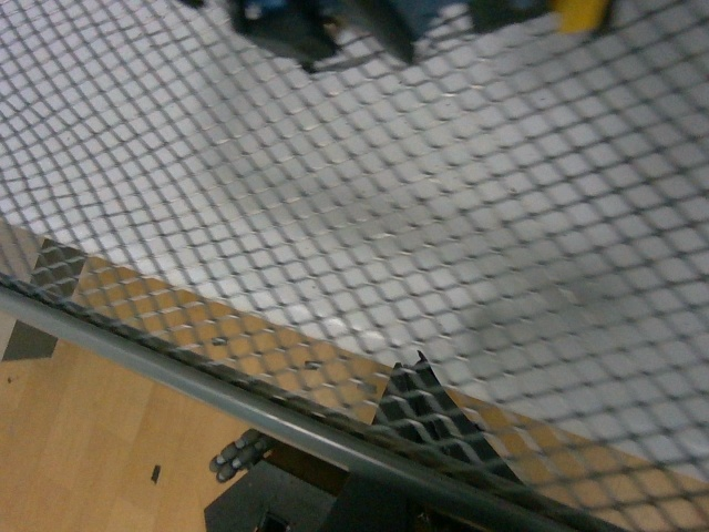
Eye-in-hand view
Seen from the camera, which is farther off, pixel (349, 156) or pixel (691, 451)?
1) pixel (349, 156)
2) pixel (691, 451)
1)

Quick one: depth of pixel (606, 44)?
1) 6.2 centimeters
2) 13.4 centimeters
2)

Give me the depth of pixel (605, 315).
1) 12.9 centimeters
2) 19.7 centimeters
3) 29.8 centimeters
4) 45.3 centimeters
1)

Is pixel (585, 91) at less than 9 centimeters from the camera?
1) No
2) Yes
1)

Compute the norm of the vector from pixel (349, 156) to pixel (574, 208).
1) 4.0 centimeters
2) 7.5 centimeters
2)

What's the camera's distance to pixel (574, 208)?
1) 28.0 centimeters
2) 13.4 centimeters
2)

